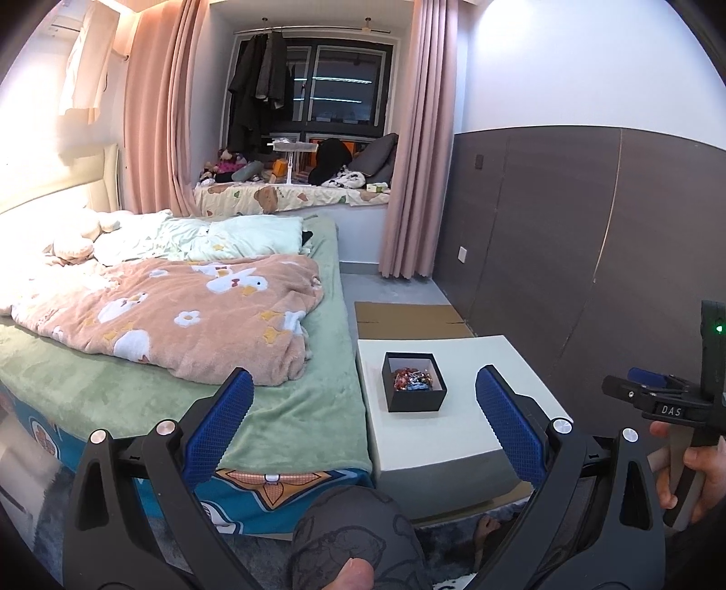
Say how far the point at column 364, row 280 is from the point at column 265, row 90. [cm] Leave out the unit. 180.0
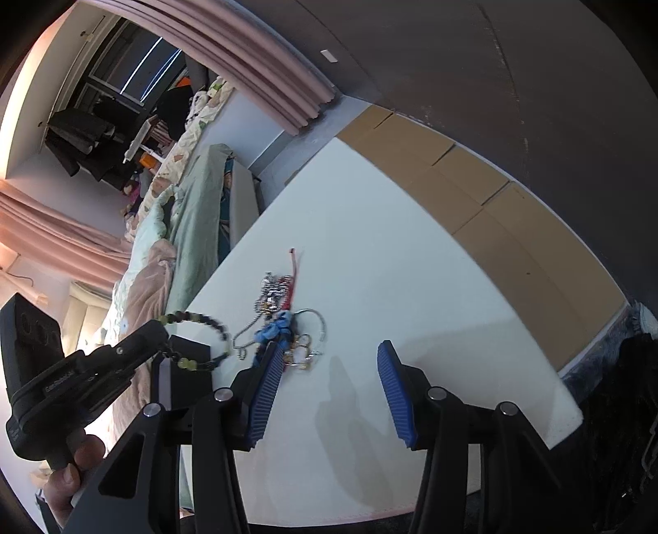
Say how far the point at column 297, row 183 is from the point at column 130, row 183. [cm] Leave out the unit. 276.3
